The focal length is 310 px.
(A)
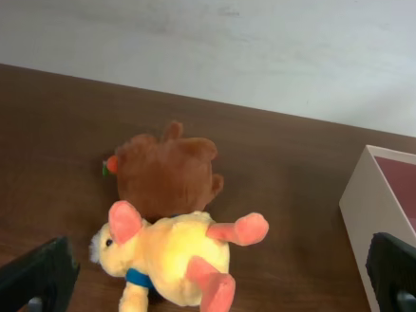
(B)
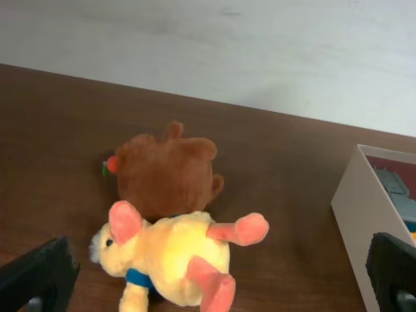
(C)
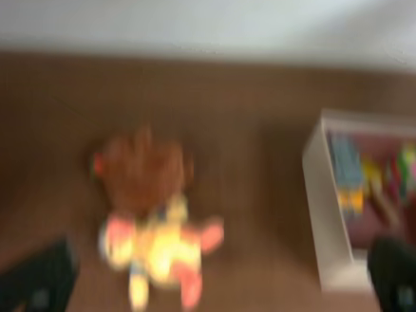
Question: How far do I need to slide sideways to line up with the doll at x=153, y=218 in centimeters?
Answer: The sideways correction needed to align the end effector with the doll at x=153, y=218 is 8.5 cm to the left.

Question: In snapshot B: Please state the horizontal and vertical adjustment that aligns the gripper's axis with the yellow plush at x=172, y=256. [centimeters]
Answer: The gripper is lined up with the yellow plush at x=172, y=256 once it moves 3.7 cm to the left and 9.7 cm down.

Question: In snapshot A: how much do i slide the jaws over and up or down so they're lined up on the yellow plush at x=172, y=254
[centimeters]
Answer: The in-plane displacement between the gripper axis and the yellow plush at x=172, y=254 amounts to 3.7 cm to the left and 9.6 cm down.

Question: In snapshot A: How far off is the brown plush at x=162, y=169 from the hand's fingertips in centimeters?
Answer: The Euclidean distance from the gripper fingertips to the brown plush at x=162, y=169 is 20.5 cm.

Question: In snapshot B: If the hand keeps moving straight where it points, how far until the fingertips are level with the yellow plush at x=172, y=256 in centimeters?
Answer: The yellow plush at x=172, y=256 lies ahead of the gripper tips, along the gripper axis, by 8.9 cm.

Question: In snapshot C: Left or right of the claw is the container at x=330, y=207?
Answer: For alignment with the container at x=330, y=207, the direction of travel is right.

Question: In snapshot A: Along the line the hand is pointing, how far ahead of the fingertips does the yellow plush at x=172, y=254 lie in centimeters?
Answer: Moving straight along its axis, the tool tip reaches the level of the yellow plush at x=172, y=254 after 9.0 cm.

